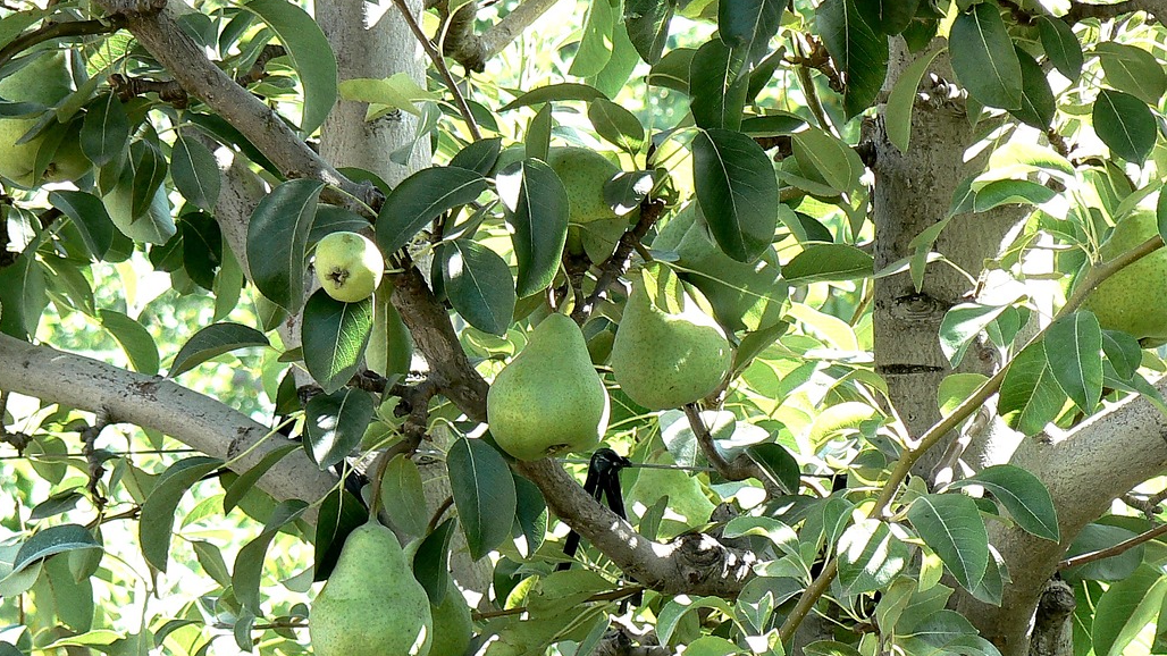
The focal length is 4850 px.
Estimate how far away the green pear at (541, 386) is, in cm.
264.6
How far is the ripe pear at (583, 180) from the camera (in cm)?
270.7
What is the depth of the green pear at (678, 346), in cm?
273.1
